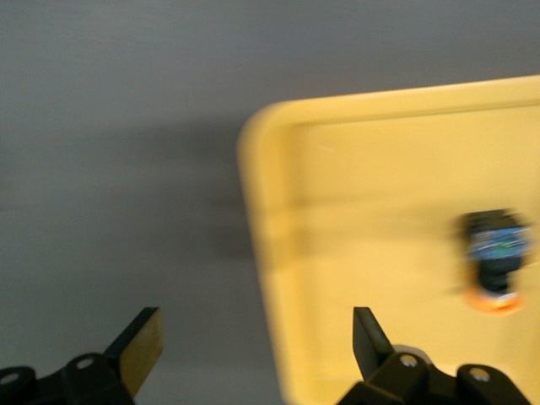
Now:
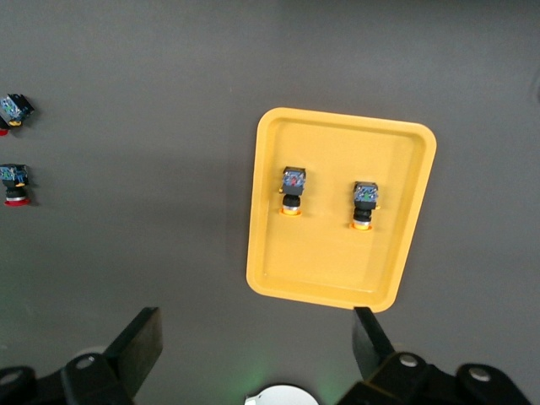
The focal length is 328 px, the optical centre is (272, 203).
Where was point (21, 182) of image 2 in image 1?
out of view
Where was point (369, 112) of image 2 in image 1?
[488, 66]
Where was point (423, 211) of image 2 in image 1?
out of view
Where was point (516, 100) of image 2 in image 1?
out of view
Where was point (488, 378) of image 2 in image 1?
on the gripper
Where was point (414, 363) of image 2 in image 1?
on the gripper
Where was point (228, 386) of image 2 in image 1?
out of view
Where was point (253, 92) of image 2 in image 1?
[226, 77]
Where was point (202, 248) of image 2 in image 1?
[207, 348]
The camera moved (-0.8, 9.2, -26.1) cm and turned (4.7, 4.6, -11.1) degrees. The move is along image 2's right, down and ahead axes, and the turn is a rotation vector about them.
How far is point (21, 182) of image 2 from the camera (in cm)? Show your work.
In image 1: out of view, so can't triangulate
Depth by eye ≈ 59.9 cm
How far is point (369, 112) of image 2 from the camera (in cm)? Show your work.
In image 1: (488, 66)
Lens distortion: small
With the camera's turn undone = (488, 66) rotated by (-4.7, -4.6, 11.1) degrees = (465, 140)
Shift in x = 465 - 369 = 96 px
Pixels from centre = 465 - 272 = 193 px
Depth = (focal length * move right - pixels from centre * move ahead) / shift = (328 * (-0.8) - 193 * (-26.1)) / 96 = (-262.4 - (-5037.3)) / 96 = 4774.9 / 96 = 49.7 cm
